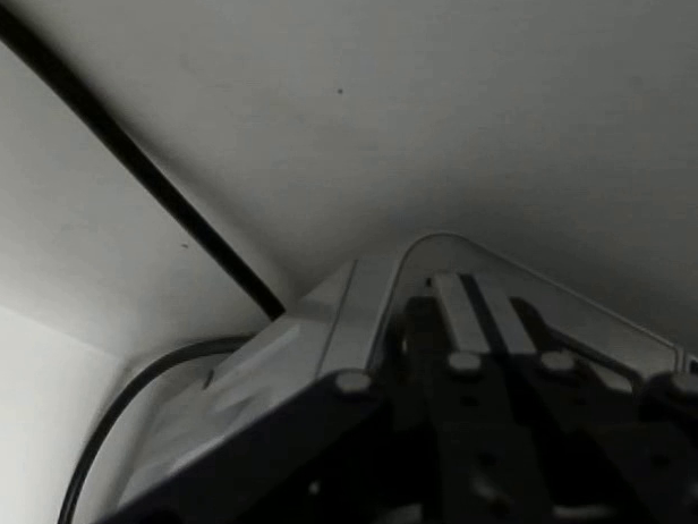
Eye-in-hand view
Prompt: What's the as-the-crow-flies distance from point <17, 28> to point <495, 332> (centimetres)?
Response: 13.4 cm

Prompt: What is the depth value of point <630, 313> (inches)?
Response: 8.5 in

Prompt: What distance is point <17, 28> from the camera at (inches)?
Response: 7.2 in

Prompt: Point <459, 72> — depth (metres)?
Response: 0.154 m

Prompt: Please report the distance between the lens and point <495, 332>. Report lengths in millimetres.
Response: 144 mm

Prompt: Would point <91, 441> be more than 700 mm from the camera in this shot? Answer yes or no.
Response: no

